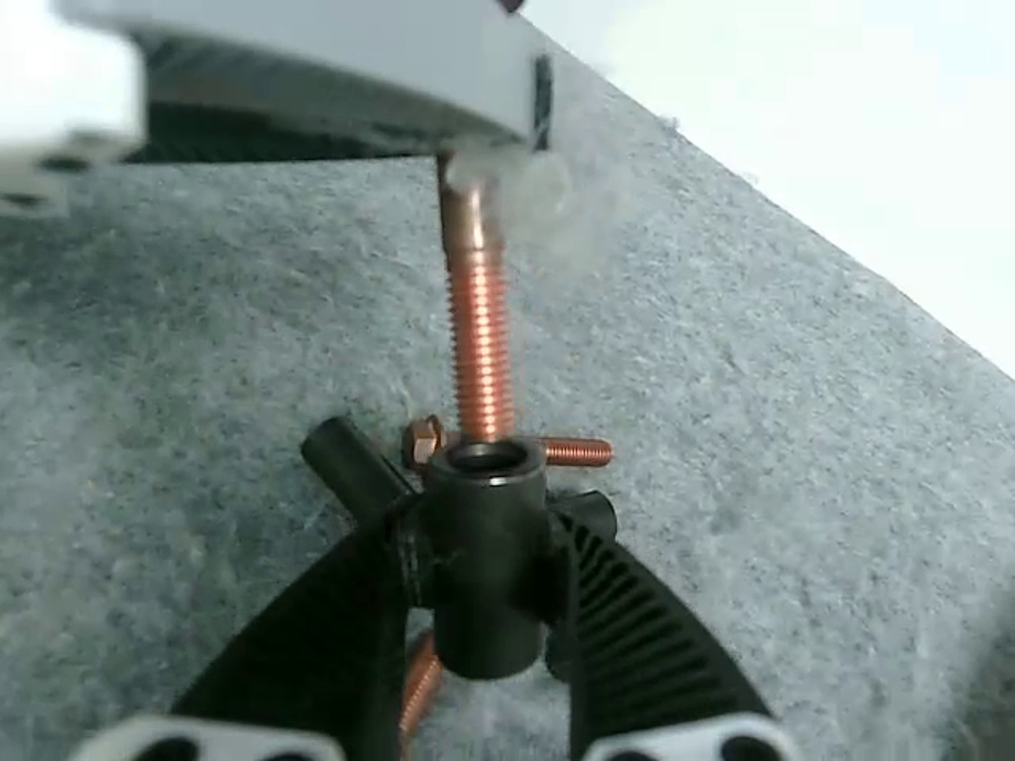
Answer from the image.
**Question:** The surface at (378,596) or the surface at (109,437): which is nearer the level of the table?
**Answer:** the surface at (109,437)

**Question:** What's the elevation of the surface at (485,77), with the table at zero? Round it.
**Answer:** 15 cm

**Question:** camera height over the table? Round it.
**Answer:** 19 cm

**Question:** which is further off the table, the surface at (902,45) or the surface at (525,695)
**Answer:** the surface at (902,45)

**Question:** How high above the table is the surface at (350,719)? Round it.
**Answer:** 10 cm

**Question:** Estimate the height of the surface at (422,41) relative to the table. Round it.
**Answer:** 16 cm

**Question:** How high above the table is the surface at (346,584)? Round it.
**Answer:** 9 cm

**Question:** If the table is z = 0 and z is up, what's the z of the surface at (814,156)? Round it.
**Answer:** 3 cm

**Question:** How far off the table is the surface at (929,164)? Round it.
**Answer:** 6 cm

